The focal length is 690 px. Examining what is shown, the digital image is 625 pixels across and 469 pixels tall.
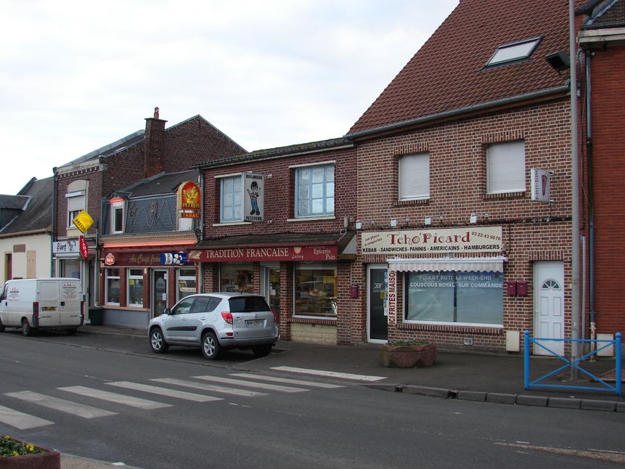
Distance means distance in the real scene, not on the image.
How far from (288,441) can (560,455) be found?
3088 millimetres

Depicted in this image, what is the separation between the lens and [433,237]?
57.7 ft

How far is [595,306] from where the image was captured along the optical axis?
1466 centimetres

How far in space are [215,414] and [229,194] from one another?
14.6 meters

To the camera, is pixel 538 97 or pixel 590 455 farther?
pixel 538 97

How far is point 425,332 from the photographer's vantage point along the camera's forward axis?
58.6 ft

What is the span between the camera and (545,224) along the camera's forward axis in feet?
51.1

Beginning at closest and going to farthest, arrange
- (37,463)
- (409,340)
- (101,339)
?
1. (37,463)
2. (409,340)
3. (101,339)

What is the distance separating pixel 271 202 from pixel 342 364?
751cm

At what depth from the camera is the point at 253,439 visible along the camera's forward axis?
27.3 ft

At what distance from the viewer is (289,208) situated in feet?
70.9

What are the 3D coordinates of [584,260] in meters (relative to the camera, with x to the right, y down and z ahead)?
(5.83, 0.55, 14.83)

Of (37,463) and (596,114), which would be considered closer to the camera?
(37,463)

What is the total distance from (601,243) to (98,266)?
21632 mm

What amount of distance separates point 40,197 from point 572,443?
36.7 metres

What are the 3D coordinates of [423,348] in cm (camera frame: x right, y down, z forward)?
(242, 250, 1499)

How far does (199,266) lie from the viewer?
24.6 meters

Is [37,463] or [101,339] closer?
[37,463]

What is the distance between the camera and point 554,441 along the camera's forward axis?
322 inches

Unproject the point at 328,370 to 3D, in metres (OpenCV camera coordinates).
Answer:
(0.36, 3.07, 15.42)

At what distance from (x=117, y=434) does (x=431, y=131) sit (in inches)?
471

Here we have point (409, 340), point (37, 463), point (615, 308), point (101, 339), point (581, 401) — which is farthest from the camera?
point (101, 339)

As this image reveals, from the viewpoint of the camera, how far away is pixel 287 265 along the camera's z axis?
2152 centimetres
